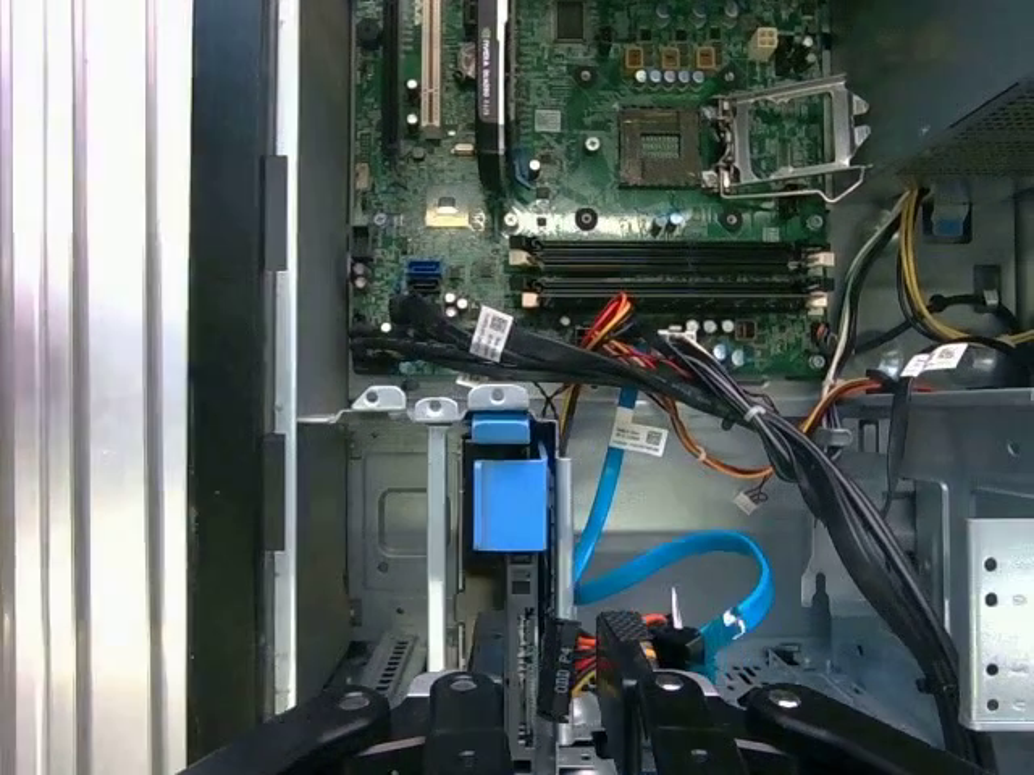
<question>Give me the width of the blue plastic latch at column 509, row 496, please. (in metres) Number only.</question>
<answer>0.021</answer>
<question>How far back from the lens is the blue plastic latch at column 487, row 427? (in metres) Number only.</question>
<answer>0.181</answer>
